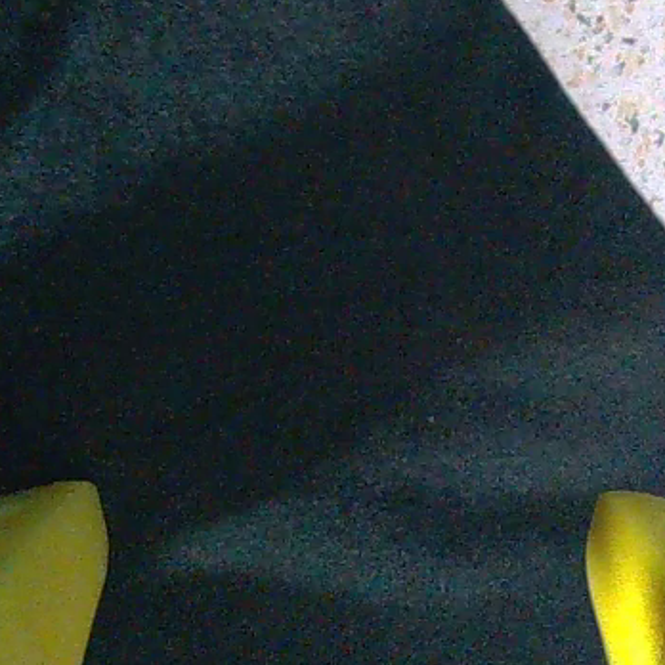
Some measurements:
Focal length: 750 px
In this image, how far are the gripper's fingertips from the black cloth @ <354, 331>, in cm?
approximately 3.0 centimetres
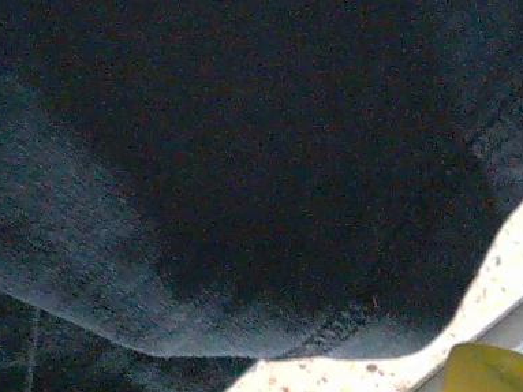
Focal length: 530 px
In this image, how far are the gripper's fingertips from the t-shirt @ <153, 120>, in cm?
approximately 6.4 centimetres
